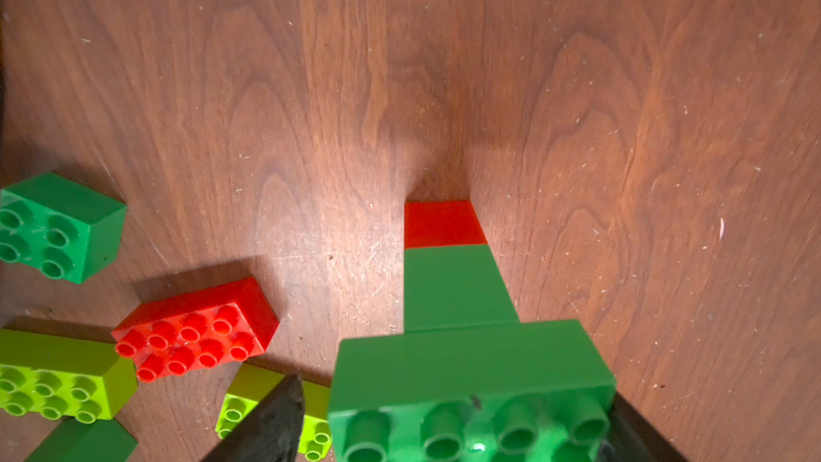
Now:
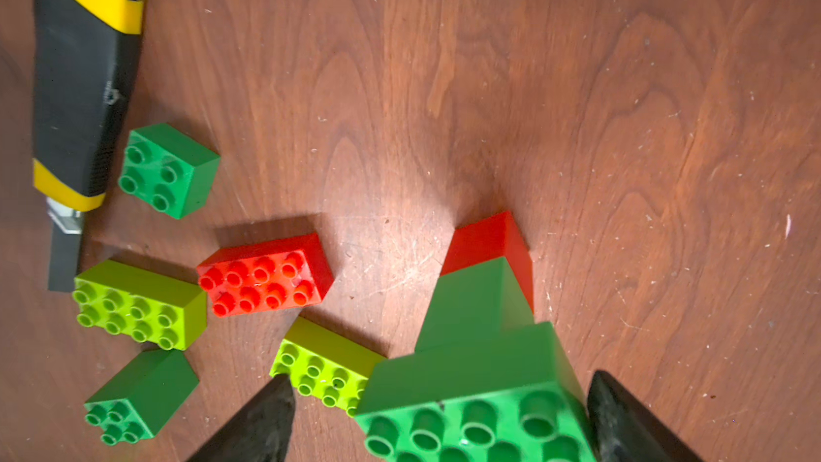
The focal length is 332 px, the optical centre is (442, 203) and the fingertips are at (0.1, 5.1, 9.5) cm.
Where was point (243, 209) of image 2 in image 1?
[164, 258]
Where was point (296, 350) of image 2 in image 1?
[242, 403]
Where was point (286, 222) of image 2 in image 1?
[217, 268]
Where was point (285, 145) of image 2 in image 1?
[204, 186]
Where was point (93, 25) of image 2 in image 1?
out of view
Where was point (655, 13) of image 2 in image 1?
[590, 32]
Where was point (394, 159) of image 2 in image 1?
[331, 193]
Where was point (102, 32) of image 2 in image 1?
out of view
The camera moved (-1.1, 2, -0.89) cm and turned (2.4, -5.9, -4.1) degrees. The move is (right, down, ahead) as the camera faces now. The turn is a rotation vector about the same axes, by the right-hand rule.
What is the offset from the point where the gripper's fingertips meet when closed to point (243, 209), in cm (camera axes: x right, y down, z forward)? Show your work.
In image 1: (164, 258)
Lens distortion: small
Corrected for the turn = (164, 258) rotated by (-2.4, 5.9, 4.1) degrees = (213, 250)
Disparity in y = 250 - 209 = 41 px
Pixels from centre = 250 - 203 = 47 px
Depth = (focal length * move down - pixels from centre * move ahead) / disparity = (332 * 2 - 47 * (-0.89)) / 41 = (664 - (-41.83)) / 41 = 705.83 / 41 = 17.2 cm
Right of the camera = (x - centre x) * depth / focal length = (243 - 442) * 17.2 / 332 = -10.3 cm
Down from the camera = (y - centre y) * depth / focal length = (209 - 203) * 17.2 / 332 = 0.3 cm
Offset = (right, down, depth) - fingertips = (-10.3, 0.3, 17.2) - (0.1, 5.1, 9.5) = (-10.4, -4.8, 7.7) cm
If I closed now, would that point be between the fingertips? no
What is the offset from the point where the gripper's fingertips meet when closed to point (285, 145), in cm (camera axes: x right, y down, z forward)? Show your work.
In image 1: (204, 186)
Lens distortion: small
Corrected for the turn = (204, 186) rotated by (-2.4, 5.9, 4.1) degrees = (254, 186)
Disparity in y = 186 - 145 = 41 px
Pixels from centre = 186 - 203 = -17 px
Depth = (focal length * move down - pixels from centre * move ahead) / disparity = (332 * 2 - (-17) * (-0.89)) / 41 = (664 - 15.13) / 41 = 648.87 / 41 = 15.8 cm
Right of the camera: about -7.5 cm
Down from the camera: about -2.6 cm
Offset = (right, down, depth) - fingertips = (-7.5, -2.6, 15.8) - (0.1, 5.1, 9.5) = (-7.6, -7.7, 6.3) cm
If I closed now, would that point be between the fingertips? no
